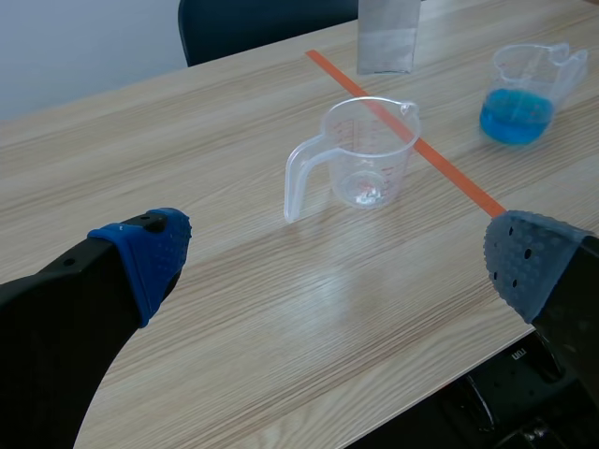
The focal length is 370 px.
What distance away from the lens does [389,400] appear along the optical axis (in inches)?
10.94

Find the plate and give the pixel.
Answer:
[386, 38]

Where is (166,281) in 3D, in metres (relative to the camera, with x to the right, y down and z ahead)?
(-0.038, 0.014, 0.101)

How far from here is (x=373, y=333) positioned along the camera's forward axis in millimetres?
311

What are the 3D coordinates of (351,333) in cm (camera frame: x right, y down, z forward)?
(4.1, 8.7, 31.3)

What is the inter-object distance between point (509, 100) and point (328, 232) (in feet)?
0.858

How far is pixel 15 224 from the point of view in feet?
1.351

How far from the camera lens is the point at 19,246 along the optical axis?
39.2 centimetres

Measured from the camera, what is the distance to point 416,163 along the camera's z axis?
1.442 ft

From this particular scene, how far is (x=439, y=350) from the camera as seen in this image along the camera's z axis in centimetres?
30.0

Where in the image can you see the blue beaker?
(524, 94)

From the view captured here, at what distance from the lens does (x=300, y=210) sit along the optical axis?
0.402m

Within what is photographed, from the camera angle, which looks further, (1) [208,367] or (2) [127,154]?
(2) [127,154]

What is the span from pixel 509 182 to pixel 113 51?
71.5 centimetres

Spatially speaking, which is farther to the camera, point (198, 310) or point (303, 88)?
point (303, 88)

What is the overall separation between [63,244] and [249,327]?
0.762 ft

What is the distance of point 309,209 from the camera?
1.323 feet

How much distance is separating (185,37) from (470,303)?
657mm

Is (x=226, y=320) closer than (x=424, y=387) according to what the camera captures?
No
